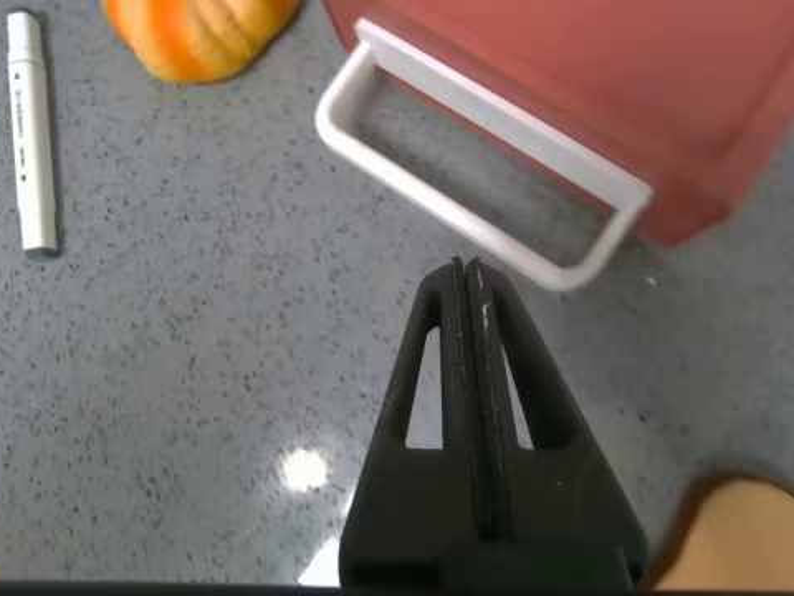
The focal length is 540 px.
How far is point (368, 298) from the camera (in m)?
0.281
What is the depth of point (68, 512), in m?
0.287
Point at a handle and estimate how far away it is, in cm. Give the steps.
Pixel: (533, 138)
Endpoints: (335, 76), (615, 247)
Size in the image = √((615 − 335)² + (247 − 76)²) = 328 px
Real size ≈ 14.8 cm
Distance = focal length × real size / size in the image = 540 × 14.8 / 328 = 24.4 cm
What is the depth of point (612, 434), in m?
0.260
